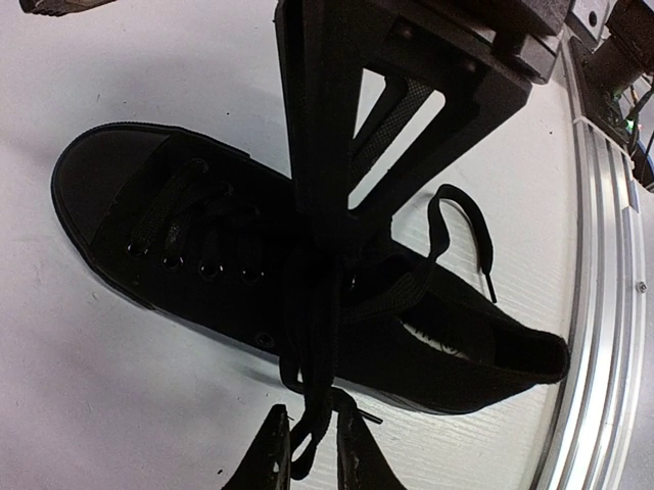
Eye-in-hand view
**Question:** Does the spot at (601, 343) lie farther from the camera than the spot at (573, 210)? True or false?
**Answer:** false

**Question:** I'd like the distance from the camera to the spot at (432, 432). Reply in plain English.
**Answer:** The depth is 16.1cm.

**Question:** How far away from the viewer does the spot at (372, 347) sit? Reply in plain English.
**Answer:** Approximately 12.2cm.

**Question:** For this image, determine the depth of the spot at (205, 114). Reply in plain English.
**Answer:** Estimated at 20.5cm.

